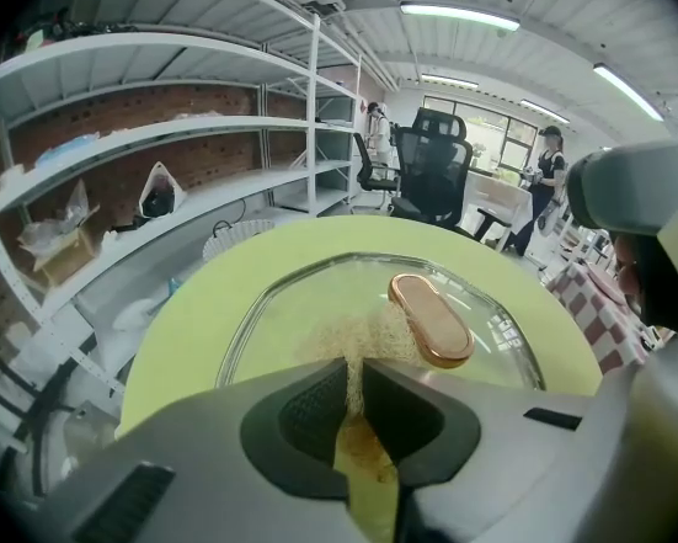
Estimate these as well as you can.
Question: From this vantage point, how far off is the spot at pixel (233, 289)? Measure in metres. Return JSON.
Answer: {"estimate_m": 0.217}

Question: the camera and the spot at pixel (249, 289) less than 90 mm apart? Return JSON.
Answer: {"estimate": false}

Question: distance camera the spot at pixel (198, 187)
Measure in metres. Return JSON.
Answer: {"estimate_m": 1.184}

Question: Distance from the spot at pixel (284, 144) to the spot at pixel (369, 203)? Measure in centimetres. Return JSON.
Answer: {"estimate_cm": 145.4}

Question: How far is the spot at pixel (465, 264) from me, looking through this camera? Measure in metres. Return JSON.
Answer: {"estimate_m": 0.277}

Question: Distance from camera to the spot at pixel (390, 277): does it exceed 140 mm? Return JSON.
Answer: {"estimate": true}

